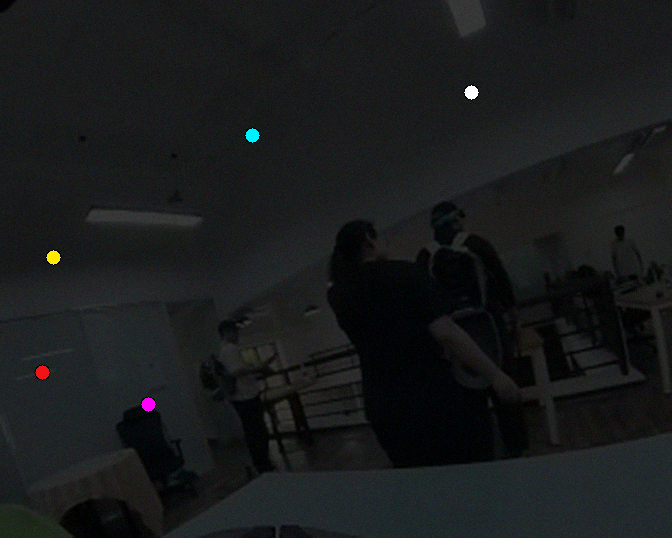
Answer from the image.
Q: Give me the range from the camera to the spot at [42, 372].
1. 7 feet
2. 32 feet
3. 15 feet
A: 1
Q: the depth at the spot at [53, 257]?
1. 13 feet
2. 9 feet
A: 2
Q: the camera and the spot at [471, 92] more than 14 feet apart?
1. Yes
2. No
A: 2
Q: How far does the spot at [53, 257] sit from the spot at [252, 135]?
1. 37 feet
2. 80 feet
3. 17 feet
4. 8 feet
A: 4
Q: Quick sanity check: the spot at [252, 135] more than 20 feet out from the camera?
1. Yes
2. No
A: 2
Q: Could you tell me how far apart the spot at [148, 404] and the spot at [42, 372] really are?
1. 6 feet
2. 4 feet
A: 2
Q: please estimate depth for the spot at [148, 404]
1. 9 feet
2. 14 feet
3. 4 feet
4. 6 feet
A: 1
